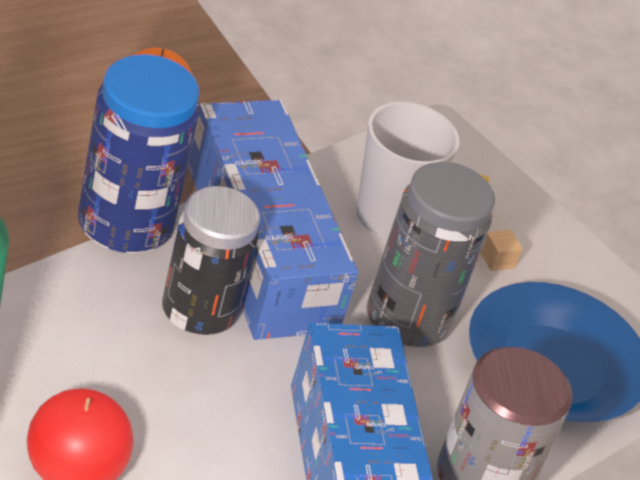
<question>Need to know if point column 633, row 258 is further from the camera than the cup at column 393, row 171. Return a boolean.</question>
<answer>true</answer>
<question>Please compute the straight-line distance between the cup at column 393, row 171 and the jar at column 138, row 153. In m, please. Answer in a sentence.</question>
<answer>Going straight from the cup at column 393, row 171 to the jar at column 138, row 153 covers 0.22 m.</answer>
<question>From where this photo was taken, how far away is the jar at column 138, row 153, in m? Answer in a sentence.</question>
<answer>The jar at column 138, row 153 sits 1.38 m from the camera.</answer>
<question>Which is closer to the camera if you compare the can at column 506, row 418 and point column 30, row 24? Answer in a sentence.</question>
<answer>Of the can at column 506, row 418 and point column 30, row 24, the lower depth value goes to the can at column 506, row 418.</answer>
